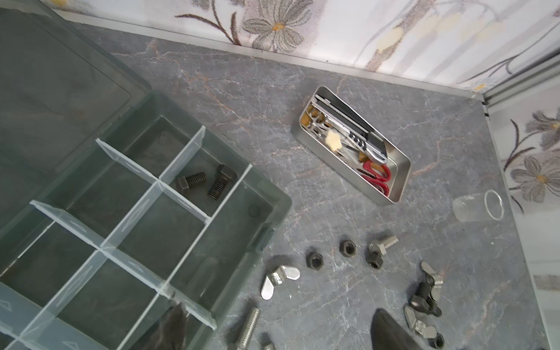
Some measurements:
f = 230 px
* **nearest to cam (the worktop at (261, 85)|the open box at (236, 267)):** The open box.
* **the tin at (401, 180) camera depth:** 38.9 cm.
* **depth at the spot at pixel (536, 272):** 54.1 cm.
* **shallower of the spot at pixel (207, 220) and the spot at pixel (215, 268):** The spot at pixel (207, 220).
* **the spot at pixel (46, 327)/the spot at pixel (49, 156) farther from lens:** The spot at pixel (49, 156).
